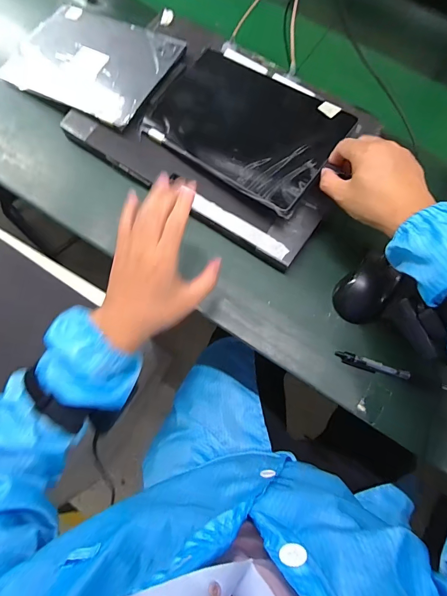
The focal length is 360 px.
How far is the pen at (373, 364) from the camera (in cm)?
45.7
